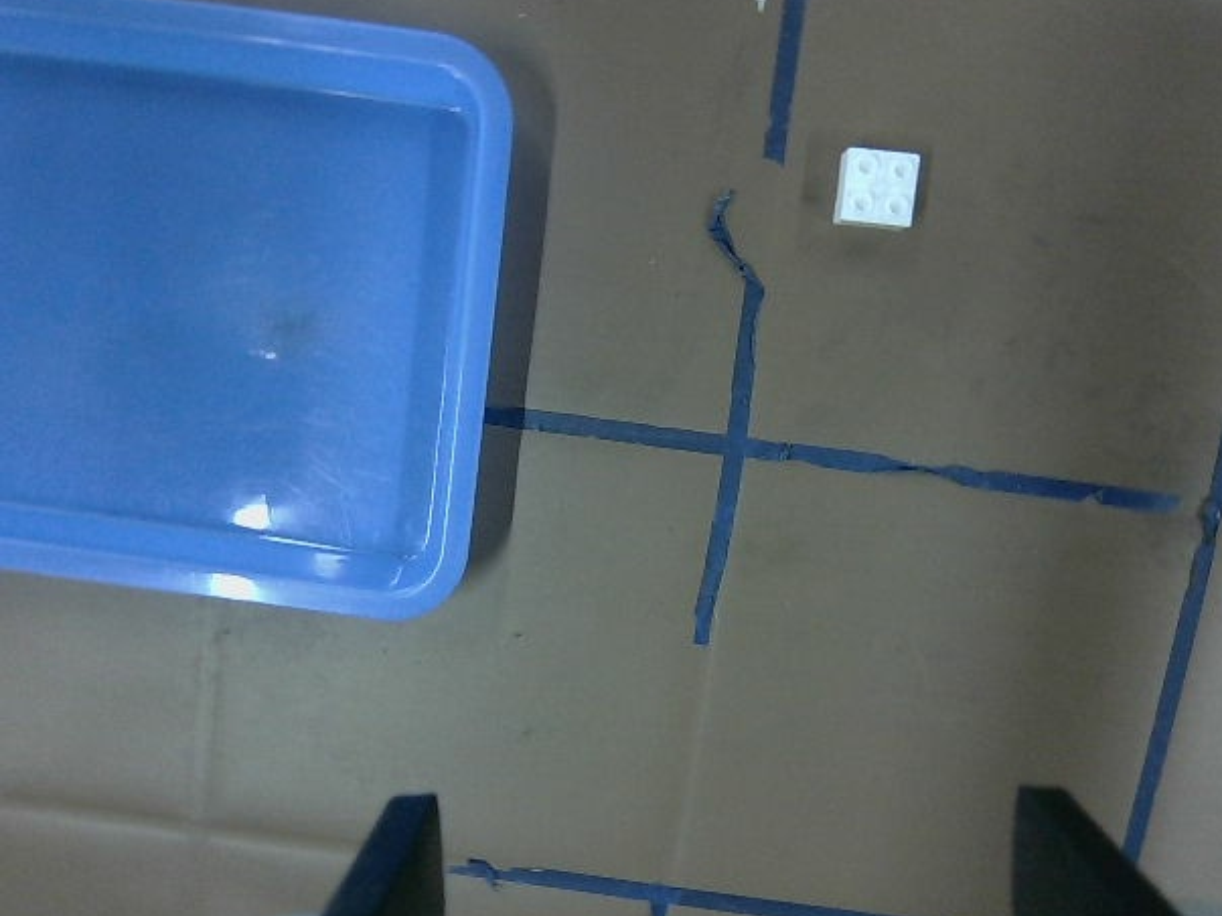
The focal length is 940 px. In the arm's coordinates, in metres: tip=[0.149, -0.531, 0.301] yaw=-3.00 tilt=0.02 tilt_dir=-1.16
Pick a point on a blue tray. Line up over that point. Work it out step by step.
Blue tray: at (254, 199)
Going straight down, the gripper lands at: (682, 534)
Error right in the image ≈ -0.198 m
Error up in the image ≈ 0.164 m
Image right, in the arm's axes = (cos(yaw), sin(yaw)) = (cos(-3.00), sin(-3.00)) = (-0.990, -0.141)
Image up, in the arm's axes = (-sin(yaw), cos(yaw)) = (0.141, -0.990)
Move = error right × image right + error up × image up = -0.198 × (-0.990, -0.141) + 0.164 × (0.141, -0.990) = (0.219, -0.134) m
Goal = tip + move = (0.149, -0.531) + (0.219, -0.134) = (0.368, -0.665) m
Length of the move = √(0.219² + (-0.134)²) = 0.257 m
Lined up to begin with (within 0.02 m)? 0.257 ≥ 0.02, so no
